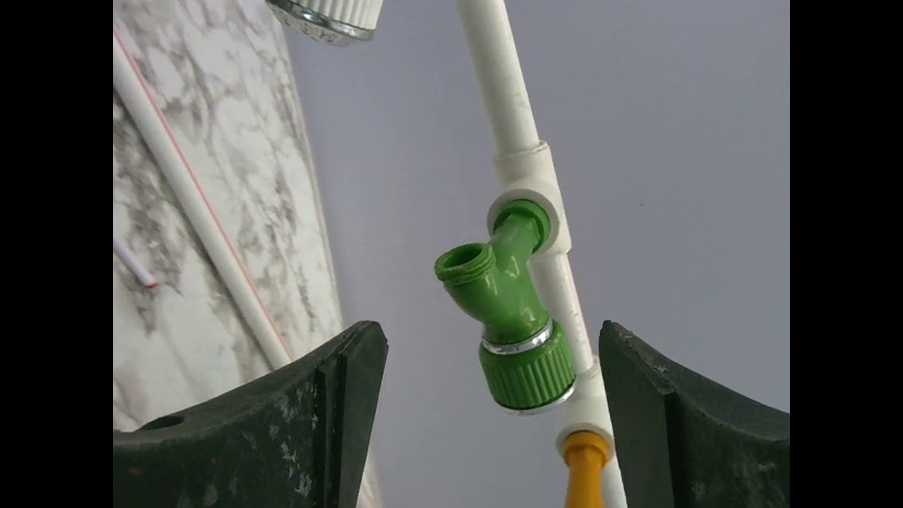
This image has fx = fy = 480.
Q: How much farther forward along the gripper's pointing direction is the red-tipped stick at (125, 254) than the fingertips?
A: 0.197 m.
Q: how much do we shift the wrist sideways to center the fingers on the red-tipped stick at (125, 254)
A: 0.336 m to the left.
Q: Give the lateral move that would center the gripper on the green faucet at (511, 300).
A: 0.007 m to the right.
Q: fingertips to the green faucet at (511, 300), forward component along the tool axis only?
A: 0.018 m.
